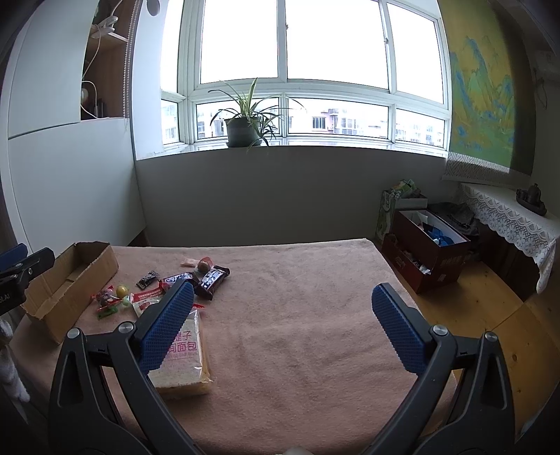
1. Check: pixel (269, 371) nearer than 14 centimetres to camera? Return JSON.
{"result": false}
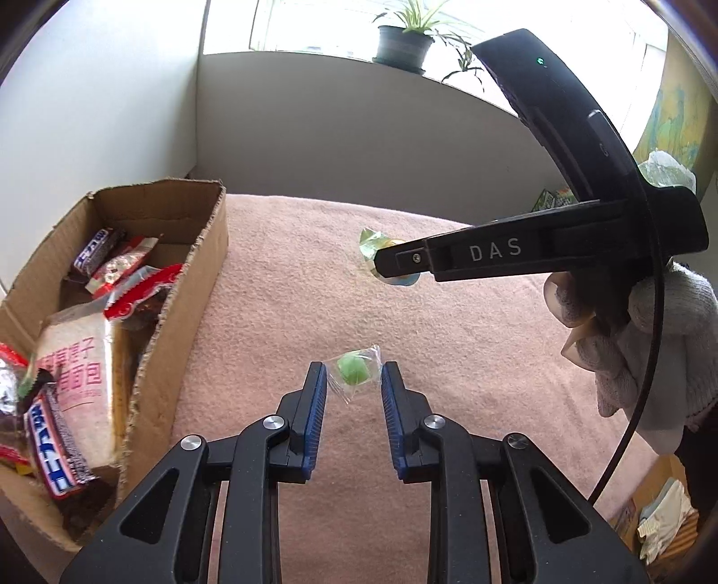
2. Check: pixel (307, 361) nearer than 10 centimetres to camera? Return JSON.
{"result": false}
